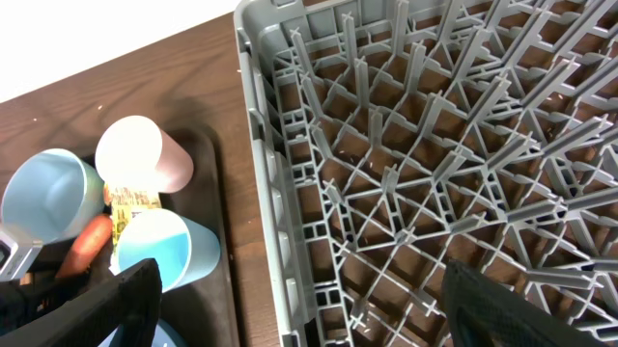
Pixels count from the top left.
(1) Is the grey rack at <406, 145> within a radius of 20 in around the gripper fingertips?
Solution: Yep.
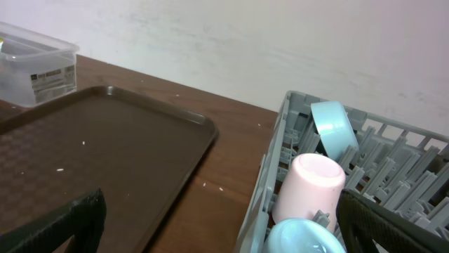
(2) Is the pink cup at <308, 186> within a radius of 3 in around the gripper fingertips?
Solution: Nope.
